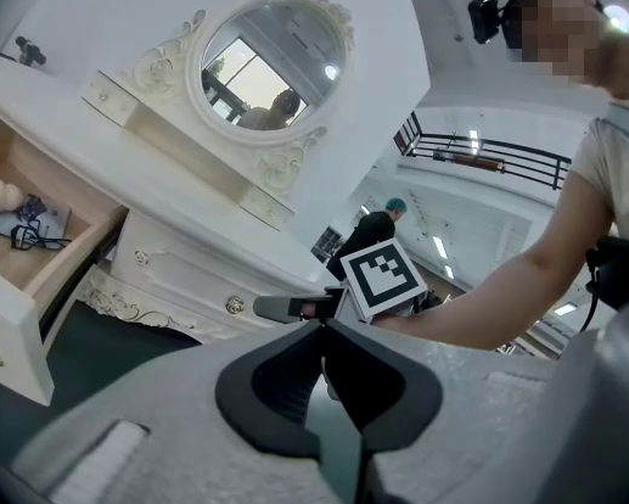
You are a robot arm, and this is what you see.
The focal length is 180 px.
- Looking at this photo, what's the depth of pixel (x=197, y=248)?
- About 25 cm.
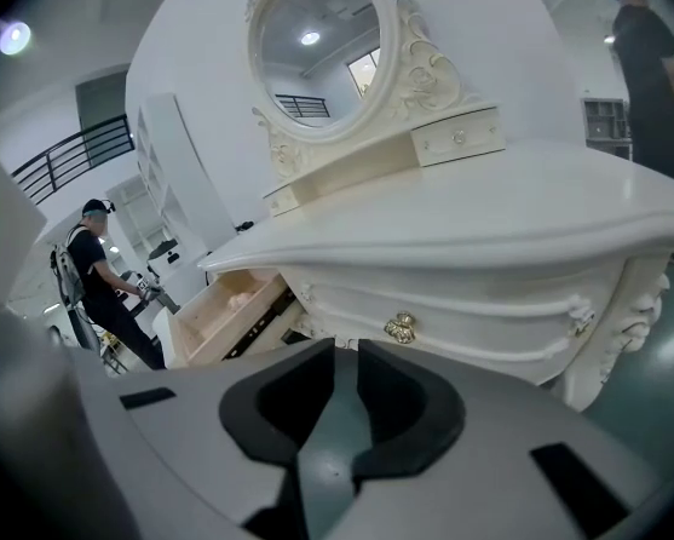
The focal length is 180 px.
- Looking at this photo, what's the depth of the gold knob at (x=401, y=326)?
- About 16 cm.
